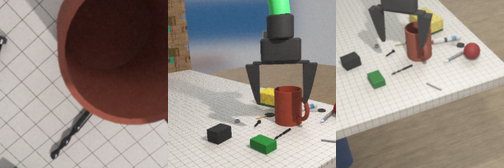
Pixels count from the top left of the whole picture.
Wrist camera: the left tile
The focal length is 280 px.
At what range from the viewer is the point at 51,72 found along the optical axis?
0.20 metres

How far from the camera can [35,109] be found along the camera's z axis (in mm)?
209

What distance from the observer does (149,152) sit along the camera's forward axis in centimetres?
23.1

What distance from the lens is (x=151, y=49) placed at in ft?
0.60

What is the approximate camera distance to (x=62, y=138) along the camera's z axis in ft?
0.72

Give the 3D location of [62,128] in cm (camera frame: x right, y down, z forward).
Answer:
(-1.7, 3.5, 21.7)

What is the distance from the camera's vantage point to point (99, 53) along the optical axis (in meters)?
0.20

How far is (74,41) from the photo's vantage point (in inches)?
7.53

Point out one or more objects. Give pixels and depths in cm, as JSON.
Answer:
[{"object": "mug", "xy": [139, 46], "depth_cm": 19.7}]

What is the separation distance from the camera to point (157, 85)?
14.9cm
